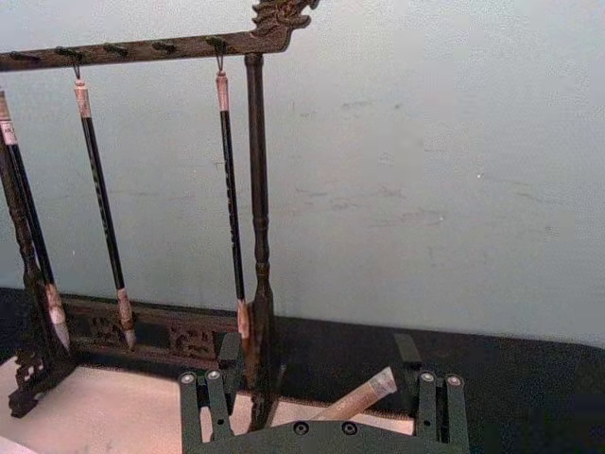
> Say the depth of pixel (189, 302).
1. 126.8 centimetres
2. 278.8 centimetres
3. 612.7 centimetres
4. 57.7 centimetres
4
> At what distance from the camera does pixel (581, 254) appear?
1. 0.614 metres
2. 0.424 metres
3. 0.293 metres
2
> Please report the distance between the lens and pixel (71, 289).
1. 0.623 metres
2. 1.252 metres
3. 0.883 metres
1
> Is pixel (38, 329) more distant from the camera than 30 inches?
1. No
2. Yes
1
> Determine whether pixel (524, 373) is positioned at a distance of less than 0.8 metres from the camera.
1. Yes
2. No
1
